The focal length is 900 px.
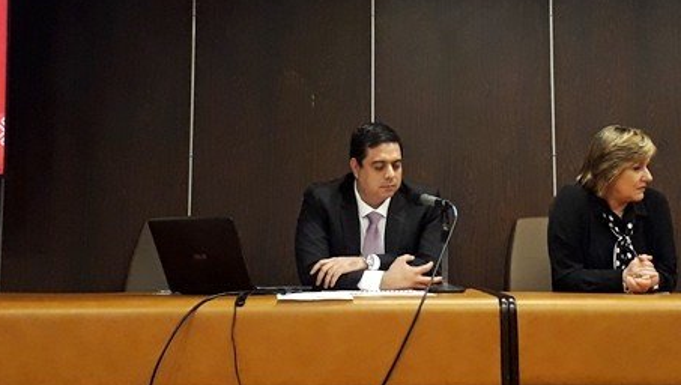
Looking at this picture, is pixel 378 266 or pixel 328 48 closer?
pixel 378 266

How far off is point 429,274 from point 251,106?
69.5 inches

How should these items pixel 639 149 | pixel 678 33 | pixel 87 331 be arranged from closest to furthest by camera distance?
pixel 87 331 → pixel 639 149 → pixel 678 33

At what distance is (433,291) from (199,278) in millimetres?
595

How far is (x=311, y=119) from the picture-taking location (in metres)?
4.06

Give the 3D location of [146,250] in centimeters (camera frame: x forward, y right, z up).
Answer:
(344, -73, -22)

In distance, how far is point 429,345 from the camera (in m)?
1.93

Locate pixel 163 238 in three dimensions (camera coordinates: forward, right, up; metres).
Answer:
(2.26, -0.44, -0.11)

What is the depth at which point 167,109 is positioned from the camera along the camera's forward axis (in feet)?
13.3

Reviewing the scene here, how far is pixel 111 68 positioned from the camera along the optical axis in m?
4.06

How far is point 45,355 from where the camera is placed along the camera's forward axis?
1.93 meters

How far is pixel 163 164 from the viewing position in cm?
405

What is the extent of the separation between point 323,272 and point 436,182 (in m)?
1.46

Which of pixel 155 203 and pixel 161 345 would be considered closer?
pixel 161 345

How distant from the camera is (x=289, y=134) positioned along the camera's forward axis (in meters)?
4.06

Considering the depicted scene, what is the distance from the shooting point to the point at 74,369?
76.0 inches

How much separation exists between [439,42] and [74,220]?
182 centimetres

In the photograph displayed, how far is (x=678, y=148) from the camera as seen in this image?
13.1ft

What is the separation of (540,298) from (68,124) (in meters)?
2.69

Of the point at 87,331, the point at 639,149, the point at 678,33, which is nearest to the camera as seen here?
the point at 87,331

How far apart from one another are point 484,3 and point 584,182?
149 cm

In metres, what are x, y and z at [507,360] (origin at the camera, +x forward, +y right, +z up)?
(1.94, 0.36, -0.36)

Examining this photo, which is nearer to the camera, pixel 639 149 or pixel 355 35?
pixel 639 149
